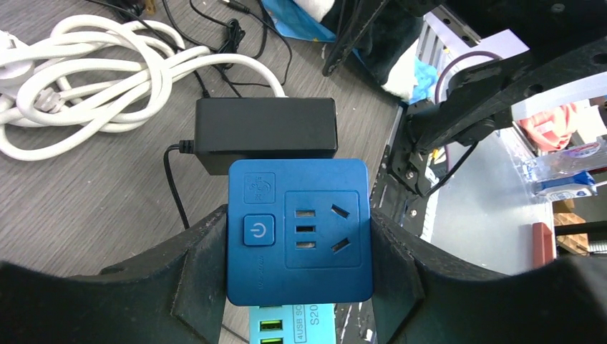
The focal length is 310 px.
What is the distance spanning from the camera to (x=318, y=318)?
14.0cm

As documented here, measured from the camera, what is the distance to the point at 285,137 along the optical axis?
14.9cm

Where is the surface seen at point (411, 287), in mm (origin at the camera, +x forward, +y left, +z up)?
(79, -28, -29)

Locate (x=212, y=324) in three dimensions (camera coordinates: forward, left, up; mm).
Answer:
(110, 32, -54)

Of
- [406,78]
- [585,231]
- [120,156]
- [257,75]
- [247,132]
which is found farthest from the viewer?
[585,231]

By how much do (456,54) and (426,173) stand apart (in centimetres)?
36.2

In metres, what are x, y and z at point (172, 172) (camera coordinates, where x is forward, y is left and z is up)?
(0.261, 0.110, 0.001)

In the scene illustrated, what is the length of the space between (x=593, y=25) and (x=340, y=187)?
0.162 m

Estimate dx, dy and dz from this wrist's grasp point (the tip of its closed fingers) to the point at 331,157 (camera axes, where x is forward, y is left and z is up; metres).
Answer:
(0.006, -0.016, 0.026)

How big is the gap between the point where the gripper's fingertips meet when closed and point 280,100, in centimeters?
5.5

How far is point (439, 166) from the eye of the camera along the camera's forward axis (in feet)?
1.705

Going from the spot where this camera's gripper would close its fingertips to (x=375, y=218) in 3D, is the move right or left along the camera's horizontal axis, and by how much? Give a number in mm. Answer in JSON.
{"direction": "right", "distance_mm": 31}

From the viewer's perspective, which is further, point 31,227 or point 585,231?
point 585,231

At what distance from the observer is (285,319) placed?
0.138 meters

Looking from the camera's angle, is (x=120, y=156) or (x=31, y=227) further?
(x=120, y=156)

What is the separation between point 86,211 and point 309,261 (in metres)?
0.183

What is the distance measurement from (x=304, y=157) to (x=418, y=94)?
1.373ft

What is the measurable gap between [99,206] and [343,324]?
0.252 m

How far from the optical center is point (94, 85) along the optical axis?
22.7cm

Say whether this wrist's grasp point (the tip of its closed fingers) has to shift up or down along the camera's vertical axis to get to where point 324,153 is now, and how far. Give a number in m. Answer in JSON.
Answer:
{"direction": "up", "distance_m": 0.028}

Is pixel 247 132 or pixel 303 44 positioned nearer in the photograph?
pixel 247 132

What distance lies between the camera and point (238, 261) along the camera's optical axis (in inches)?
4.79

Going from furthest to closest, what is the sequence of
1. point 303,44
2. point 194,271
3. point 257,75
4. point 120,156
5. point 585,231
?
point 585,231 > point 303,44 > point 257,75 > point 120,156 > point 194,271

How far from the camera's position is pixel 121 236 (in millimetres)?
226

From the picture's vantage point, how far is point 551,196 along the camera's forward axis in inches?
30.05

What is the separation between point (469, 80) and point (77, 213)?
0.982 ft

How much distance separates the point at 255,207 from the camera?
0.411ft
